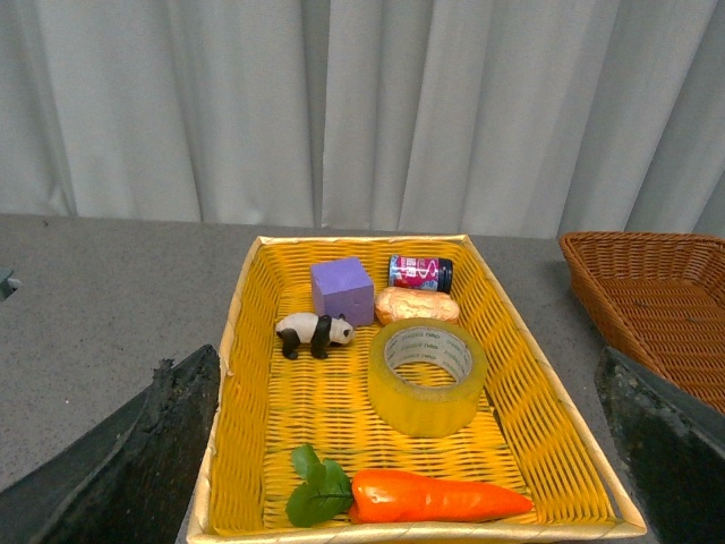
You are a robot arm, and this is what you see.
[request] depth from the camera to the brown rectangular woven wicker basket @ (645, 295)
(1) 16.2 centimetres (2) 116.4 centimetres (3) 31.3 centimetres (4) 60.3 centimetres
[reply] (4)
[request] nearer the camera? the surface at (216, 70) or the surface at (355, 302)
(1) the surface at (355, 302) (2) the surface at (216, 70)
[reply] (1)
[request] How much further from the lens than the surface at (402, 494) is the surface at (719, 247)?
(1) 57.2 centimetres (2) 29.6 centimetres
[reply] (2)
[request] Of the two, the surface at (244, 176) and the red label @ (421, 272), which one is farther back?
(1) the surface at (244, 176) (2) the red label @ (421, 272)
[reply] (1)
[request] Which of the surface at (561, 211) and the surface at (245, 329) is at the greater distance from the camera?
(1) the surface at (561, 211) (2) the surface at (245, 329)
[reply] (1)
